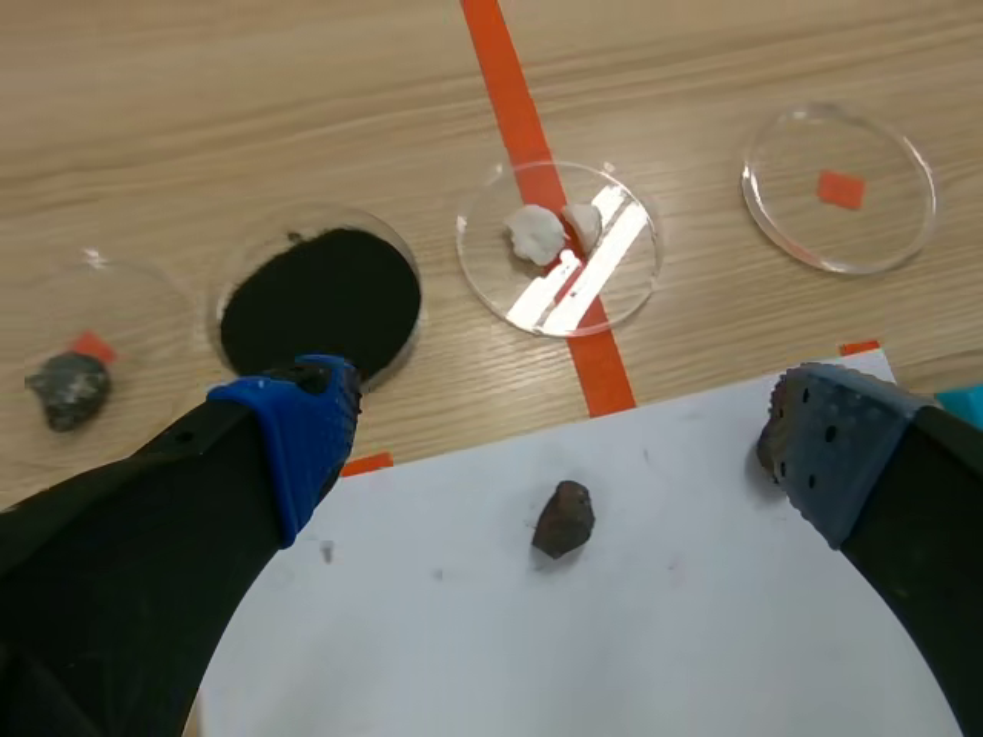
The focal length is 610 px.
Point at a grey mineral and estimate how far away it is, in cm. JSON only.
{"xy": [69, 383], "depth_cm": 21.7}
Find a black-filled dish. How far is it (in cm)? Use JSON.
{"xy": [320, 300], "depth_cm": 24.1}
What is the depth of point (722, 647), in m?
0.214
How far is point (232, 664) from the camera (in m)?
0.206
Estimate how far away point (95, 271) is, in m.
0.246
